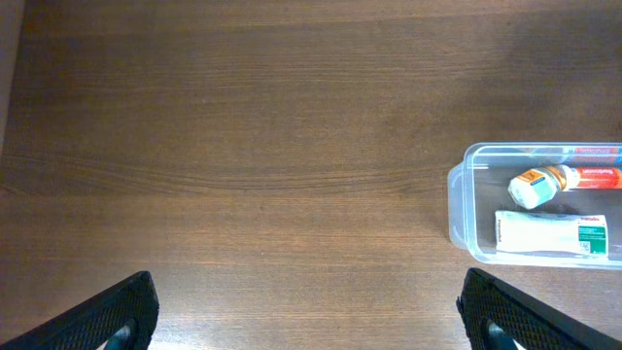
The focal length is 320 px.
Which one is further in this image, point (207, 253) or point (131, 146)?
point (131, 146)

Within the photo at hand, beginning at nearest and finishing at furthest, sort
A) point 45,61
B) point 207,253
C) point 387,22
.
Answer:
1. point 207,253
2. point 387,22
3. point 45,61

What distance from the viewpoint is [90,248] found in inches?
18.94

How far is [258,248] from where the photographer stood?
0.46 m

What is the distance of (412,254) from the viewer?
438 millimetres

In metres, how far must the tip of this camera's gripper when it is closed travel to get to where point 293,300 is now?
0.38

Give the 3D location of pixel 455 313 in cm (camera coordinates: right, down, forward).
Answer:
(19.2, 18.5, 42.1)

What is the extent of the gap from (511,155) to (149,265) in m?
0.52

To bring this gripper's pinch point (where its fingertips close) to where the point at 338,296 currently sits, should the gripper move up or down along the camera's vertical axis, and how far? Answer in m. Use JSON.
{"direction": "down", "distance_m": 0.133}

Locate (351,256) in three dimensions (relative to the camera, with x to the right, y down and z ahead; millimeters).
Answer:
(54, 113, 445)

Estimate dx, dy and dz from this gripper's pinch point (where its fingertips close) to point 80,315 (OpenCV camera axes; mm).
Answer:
(-49, -4, -29)

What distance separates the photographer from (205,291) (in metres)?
0.46

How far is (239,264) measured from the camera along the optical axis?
45.7 centimetres

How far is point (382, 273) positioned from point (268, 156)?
23.6cm

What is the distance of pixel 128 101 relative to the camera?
515 millimetres

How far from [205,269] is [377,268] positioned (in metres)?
0.25

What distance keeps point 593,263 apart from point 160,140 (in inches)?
24.30

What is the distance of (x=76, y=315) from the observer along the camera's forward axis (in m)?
0.07

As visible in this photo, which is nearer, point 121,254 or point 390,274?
point 390,274

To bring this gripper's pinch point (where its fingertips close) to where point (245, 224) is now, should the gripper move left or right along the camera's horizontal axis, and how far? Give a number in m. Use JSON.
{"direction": "left", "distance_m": 0.098}

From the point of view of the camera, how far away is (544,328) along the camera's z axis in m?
0.06

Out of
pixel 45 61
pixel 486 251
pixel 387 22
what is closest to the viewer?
pixel 486 251

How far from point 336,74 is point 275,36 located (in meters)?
0.12

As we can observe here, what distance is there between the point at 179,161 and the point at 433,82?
40.9cm

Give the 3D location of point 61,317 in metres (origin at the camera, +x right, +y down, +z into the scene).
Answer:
(-0.054, 0.030, 0.067)

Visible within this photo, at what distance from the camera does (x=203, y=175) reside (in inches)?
19.02
